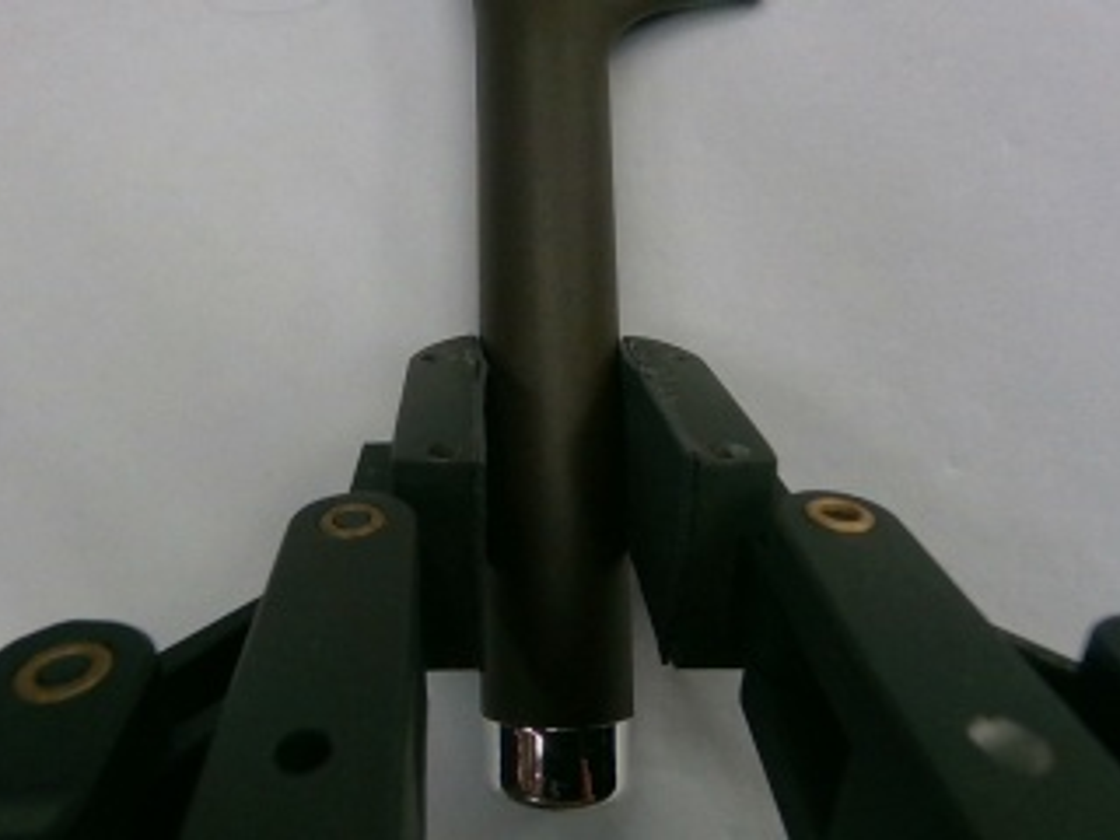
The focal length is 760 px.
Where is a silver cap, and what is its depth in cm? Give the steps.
Pixel: (554, 764)
Endpoints: (495, 767), (624, 764)
Span in pixels = √((624 − 495)² + (767 − 764)²) = 129 px
Actual span ≈ 1.4 cm
Depth = focal length × actual span / span in pixels = 760 × 1.4 / 129 = 8.2 cm
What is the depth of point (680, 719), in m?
0.102
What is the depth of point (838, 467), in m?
0.105
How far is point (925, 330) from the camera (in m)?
0.107
